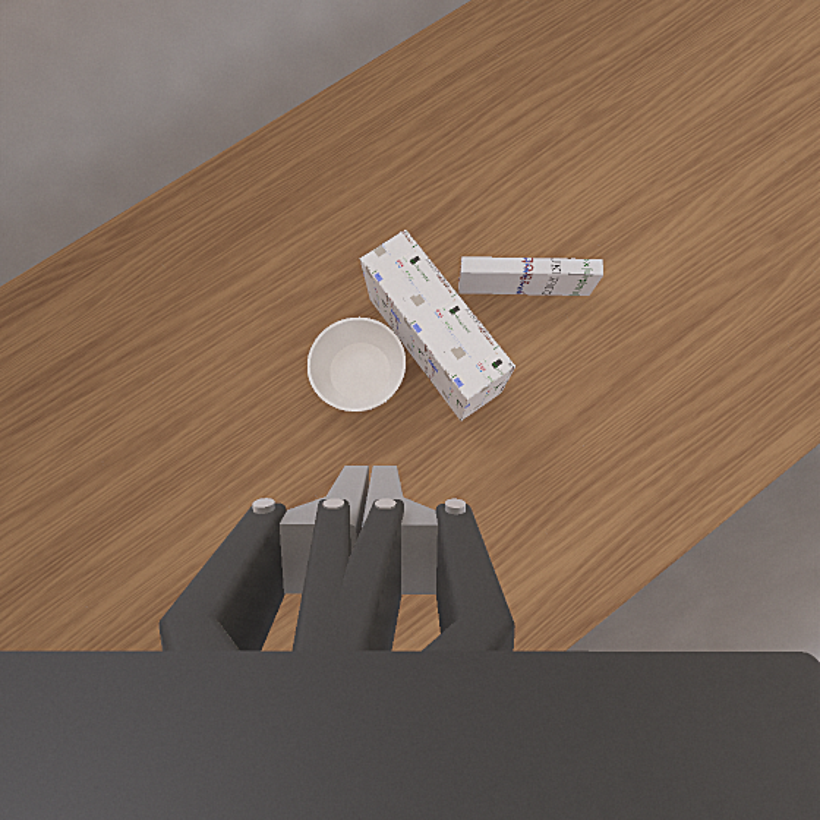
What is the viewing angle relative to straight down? About 14°.
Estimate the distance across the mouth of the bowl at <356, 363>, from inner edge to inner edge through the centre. About 9.1 centimetres.
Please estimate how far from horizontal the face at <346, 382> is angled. About 0°.
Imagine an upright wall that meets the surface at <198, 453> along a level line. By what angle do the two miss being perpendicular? About 0°.
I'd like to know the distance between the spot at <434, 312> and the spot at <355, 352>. About 11.1 centimetres.
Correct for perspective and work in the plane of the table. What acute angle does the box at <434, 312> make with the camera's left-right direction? About 55°.
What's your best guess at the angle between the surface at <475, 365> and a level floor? About 0°.
